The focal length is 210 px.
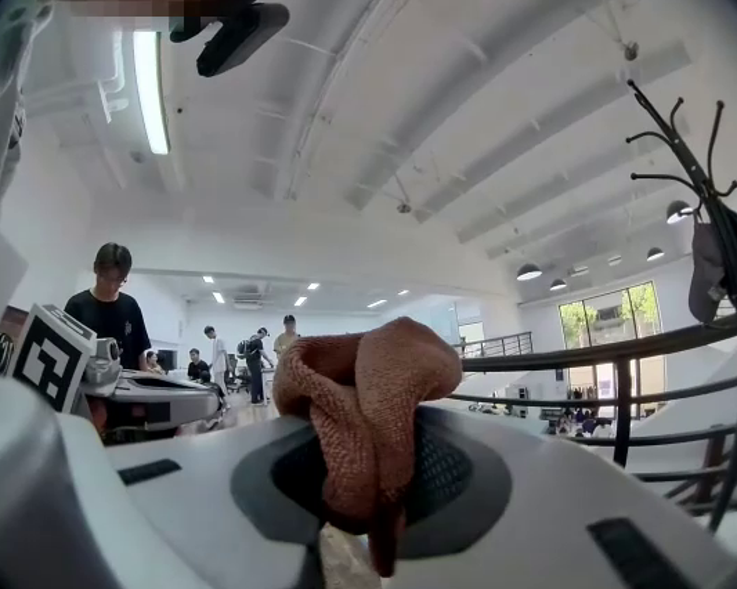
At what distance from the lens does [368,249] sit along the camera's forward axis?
3.631 meters

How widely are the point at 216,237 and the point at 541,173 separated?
16.948 feet

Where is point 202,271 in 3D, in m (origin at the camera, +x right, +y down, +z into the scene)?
(-2.199, -0.320, 2.392)

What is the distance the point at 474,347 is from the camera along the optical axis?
484.4 cm

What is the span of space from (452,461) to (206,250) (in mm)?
3342

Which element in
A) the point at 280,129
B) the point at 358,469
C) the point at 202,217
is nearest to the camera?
the point at 358,469

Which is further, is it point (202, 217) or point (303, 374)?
point (202, 217)

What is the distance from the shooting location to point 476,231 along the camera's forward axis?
4.301 m

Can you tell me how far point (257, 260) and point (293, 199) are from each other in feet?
3.693

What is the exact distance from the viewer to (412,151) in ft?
8.081

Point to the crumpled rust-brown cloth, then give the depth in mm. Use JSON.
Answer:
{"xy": [365, 386], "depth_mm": 85}

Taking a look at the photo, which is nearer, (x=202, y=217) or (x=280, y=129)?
(x=280, y=129)

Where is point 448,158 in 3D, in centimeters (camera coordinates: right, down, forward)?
(120.6, -210.4, 279.7)

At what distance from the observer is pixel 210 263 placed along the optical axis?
245.7cm

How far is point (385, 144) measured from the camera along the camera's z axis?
2502mm

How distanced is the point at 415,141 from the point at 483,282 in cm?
378.5

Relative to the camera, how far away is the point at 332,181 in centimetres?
306.8

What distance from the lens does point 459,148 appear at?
8.553ft
